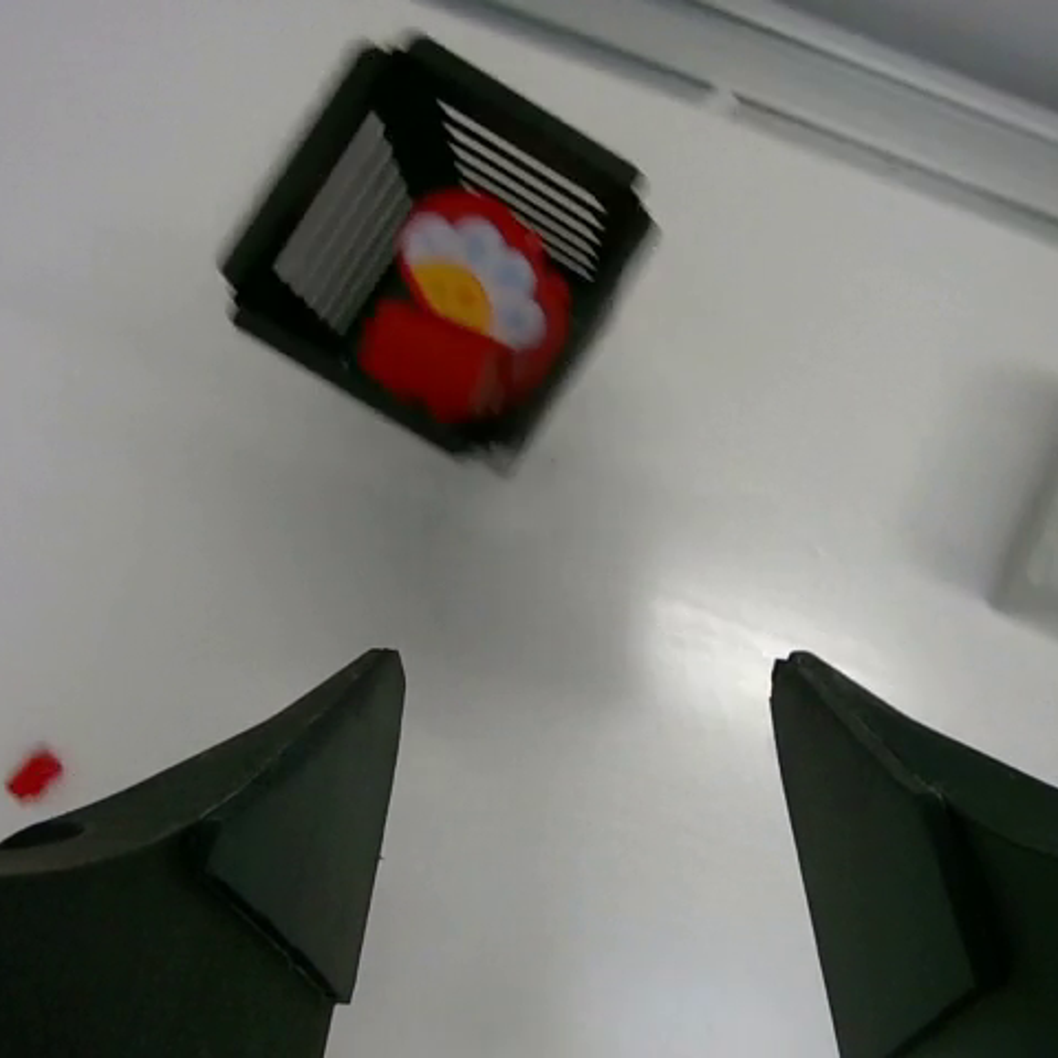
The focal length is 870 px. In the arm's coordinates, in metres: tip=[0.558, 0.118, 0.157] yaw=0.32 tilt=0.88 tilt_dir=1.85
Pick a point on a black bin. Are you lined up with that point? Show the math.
Black bin: pixel (417, 122)
Where the gripper would land if it went straight down: (567, 609)
Error right in the image ≈ -0.043 m
Error up in the image ≈ 0.140 m
Image right, in the arm's axes = (cos(yaw), sin(yaw)) = (cos(0.32), sin(0.32)) = (0.949, 0.315)
Image up, in the arm's axes = (-sin(yaw), cos(yaw)) = (-0.315, 0.949)
Move = error right · image right + error up · image up = -0.043 · (0.949, 0.315) + 0.140 · (-0.315, 0.949) = (-0.085, 0.119) m
Target = tip + move = (0.558, 0.118) + (-0.085, 0.119) = (0.473, 0.237) m
Distance to move = √((-0.085)² + 0.119²) = 0.146 m
Lined up (within 0.02 m)? 0.146 ≥ 0.02, so no
